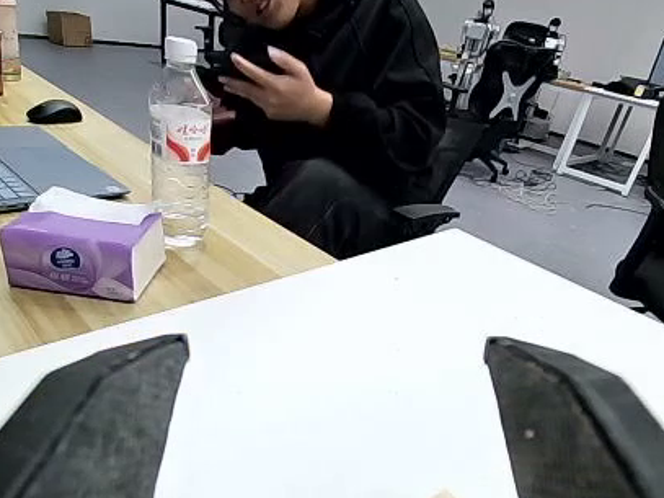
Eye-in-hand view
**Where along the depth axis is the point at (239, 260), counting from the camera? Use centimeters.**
Roughly 59.7 cm from the viewpoint.

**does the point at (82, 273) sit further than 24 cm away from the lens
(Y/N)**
Y.

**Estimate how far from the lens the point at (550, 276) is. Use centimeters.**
About 69.5 cm.

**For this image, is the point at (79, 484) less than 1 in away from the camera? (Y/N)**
N.

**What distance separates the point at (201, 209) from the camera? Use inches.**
That's 23.1 in.

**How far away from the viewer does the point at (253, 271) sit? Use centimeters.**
That's 57.9 cm.

